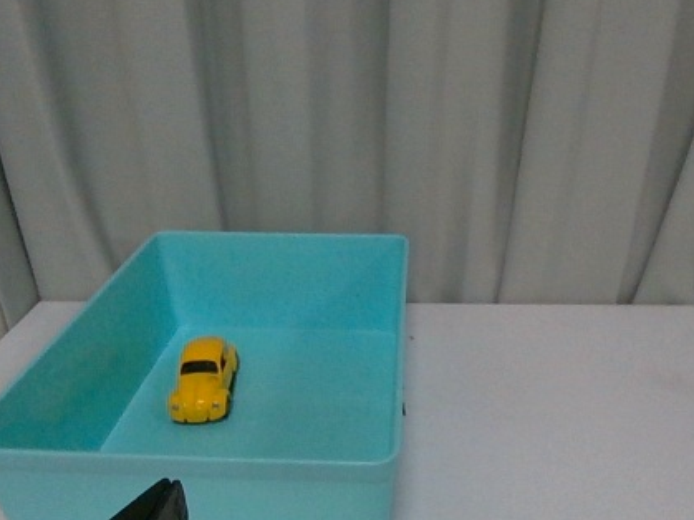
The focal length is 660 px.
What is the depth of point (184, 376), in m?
0.525
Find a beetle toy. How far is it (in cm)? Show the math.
Location: (204, 380)
Endpoints: (178, 376), (231, 386)
Span in pixels = sqrt((231 - 178)^2 + (386 - 376)^2) = 54 px
Real span ≈ 4.3 cm
Distance = focal length * real span / span in pixels = 660 * 4.3 / 54 = 52.6 cm
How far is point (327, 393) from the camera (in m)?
0.563
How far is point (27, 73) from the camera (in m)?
0.551
